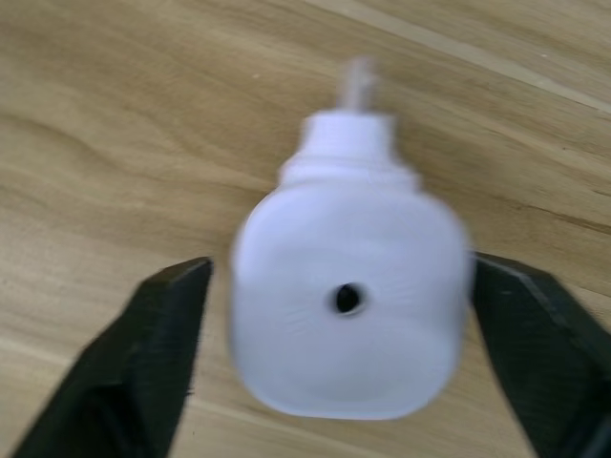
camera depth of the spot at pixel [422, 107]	11.4 centimeters
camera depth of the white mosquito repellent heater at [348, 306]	8.7 centimeters
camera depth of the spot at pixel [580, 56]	11.5 centimeters
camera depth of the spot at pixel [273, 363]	8.7 centimeters
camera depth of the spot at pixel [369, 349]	8.6 centimeters
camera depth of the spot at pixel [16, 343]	12.3 centimeters
